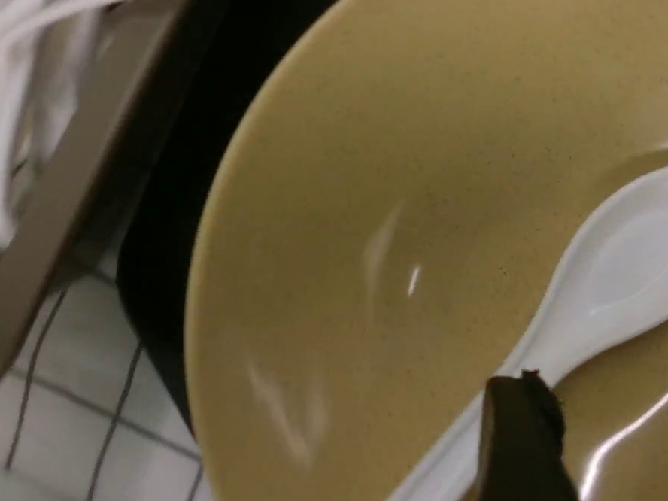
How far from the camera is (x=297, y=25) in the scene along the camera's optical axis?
0.256m

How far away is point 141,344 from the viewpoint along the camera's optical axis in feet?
0.885

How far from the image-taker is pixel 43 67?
0.210 meters

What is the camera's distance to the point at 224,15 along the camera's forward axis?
263 mm

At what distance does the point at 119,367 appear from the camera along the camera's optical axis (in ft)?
0.892

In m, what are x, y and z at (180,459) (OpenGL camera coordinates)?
(-0.059, -0.081, -0.267)

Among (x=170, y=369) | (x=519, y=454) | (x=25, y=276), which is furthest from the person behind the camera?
(x=170, y=369)

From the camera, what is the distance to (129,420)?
10.67 inches

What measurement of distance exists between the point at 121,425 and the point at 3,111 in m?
0.129

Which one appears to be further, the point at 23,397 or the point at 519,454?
the point at 23,397

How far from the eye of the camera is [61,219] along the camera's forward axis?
175 mm

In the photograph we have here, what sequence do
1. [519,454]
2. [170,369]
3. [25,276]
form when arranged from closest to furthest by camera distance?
[519,454] → [25,276] → [170,369]

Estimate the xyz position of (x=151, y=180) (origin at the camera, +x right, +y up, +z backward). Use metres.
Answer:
(-0.071, 0.027, -0.268)

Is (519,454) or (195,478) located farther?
(195,478)

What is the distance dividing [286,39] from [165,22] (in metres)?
0.091

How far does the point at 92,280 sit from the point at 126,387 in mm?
44

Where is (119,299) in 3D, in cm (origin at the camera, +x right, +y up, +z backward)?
(-8.4, -1.9, -27.2)

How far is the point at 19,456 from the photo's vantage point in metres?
0.282

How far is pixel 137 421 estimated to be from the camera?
271 mm

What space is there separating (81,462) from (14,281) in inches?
5.07

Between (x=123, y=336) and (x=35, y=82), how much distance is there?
0.105 metres

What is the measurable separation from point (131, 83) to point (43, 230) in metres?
0.043
